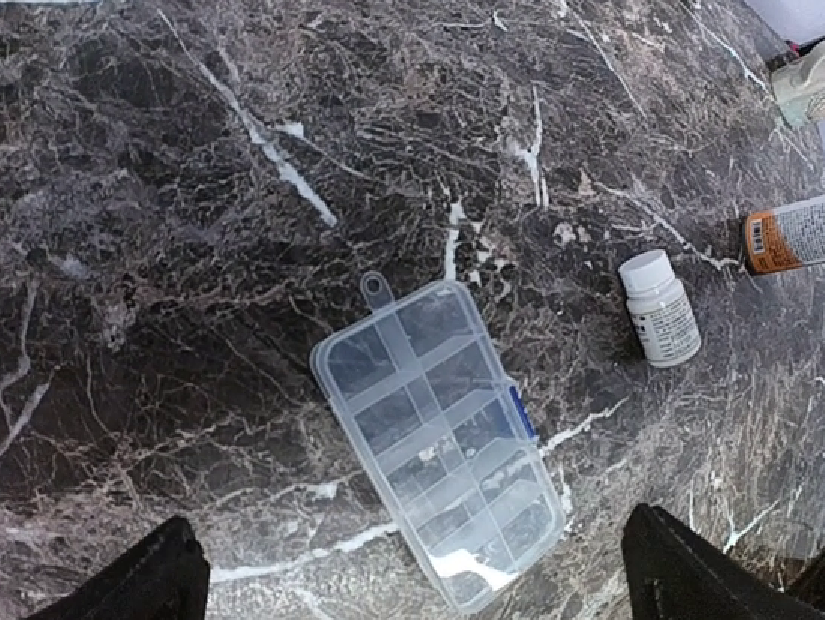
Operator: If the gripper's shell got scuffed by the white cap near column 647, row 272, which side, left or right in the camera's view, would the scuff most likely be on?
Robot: right
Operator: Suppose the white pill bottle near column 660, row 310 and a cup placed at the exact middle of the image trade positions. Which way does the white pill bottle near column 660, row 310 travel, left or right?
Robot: left
